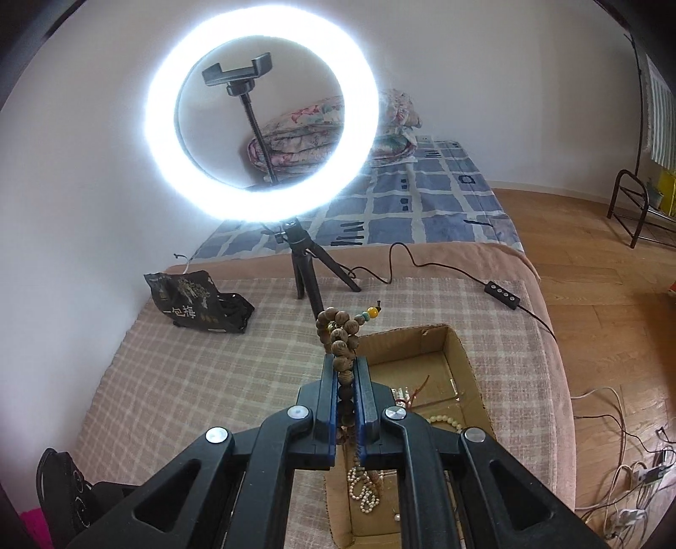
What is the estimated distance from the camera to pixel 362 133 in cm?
21.7

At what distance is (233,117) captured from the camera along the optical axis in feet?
2.98

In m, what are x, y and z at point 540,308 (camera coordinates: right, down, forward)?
(0.358, 0.027, 0.362)

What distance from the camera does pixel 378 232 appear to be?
63.4cm

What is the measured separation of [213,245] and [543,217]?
157.2 centimetres

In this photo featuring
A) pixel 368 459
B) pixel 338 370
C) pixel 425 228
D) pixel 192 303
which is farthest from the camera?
pixel 425 228

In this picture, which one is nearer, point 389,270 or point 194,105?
point 389,270

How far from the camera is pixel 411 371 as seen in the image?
340mm

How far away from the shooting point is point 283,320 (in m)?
0.47

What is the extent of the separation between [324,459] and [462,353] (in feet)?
0.88

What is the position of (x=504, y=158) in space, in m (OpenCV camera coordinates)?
(0.991, -0.817, 1.179)

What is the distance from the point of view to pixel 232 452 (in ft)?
0.20

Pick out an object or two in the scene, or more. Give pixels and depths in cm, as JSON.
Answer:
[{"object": "box", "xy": [465, 367], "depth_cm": 27.6}, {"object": "beads", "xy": [342, 338], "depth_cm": 11.5}]

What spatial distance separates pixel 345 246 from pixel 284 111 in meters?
1.20

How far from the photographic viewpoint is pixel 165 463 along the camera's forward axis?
29.2cm

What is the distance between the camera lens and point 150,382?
420 millimetres

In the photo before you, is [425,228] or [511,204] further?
[511,204]

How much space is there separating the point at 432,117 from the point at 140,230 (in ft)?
4.87
